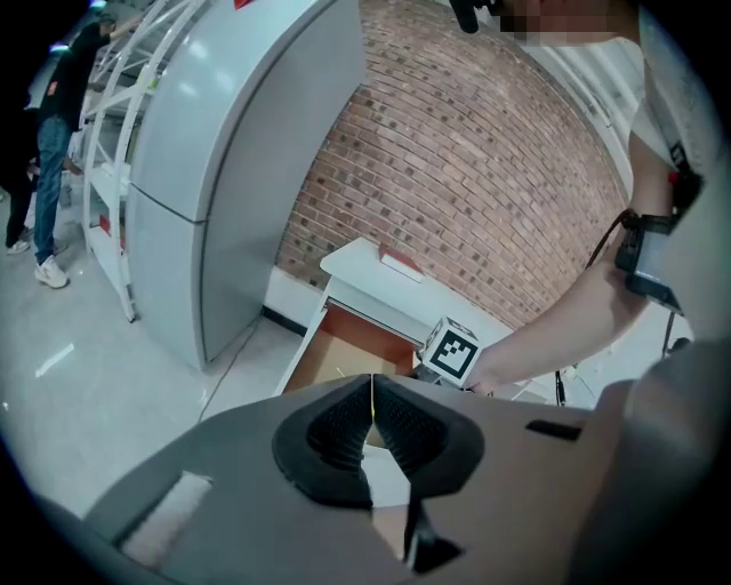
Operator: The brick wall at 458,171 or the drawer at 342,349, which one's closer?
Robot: It looks like the drawer is nearer.
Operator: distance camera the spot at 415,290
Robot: It's roughly 52.0 cm from the lens.
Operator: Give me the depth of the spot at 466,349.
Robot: Somewhere near 20.5 cm.
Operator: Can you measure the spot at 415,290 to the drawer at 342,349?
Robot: They're about 28.8 cm apart.
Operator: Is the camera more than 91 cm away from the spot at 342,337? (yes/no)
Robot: No
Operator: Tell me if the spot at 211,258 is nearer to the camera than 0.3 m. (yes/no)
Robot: No
